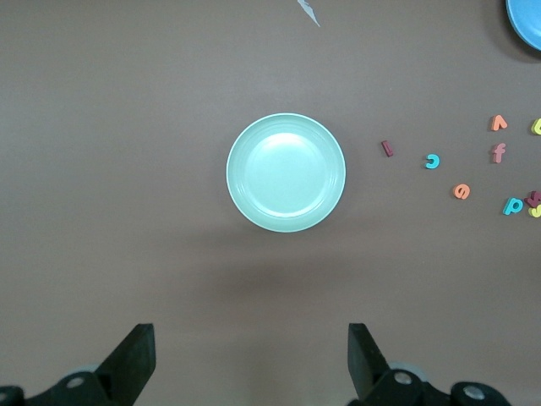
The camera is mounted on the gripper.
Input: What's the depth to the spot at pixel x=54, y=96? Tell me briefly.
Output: Roughly 548 millimeters from the viewpoint.
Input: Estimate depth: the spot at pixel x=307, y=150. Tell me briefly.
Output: Its depth is about 552 millimeters.
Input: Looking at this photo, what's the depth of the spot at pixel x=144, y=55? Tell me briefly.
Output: Approximately 536 millimeters.
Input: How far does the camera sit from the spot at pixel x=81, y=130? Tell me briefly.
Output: The camera is 556 millimeters from the spot at pixel x=81, y=130.
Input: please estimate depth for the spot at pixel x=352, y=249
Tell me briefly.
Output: Estimated at 586 millimeters.
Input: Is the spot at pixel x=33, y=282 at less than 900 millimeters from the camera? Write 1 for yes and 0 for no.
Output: 1
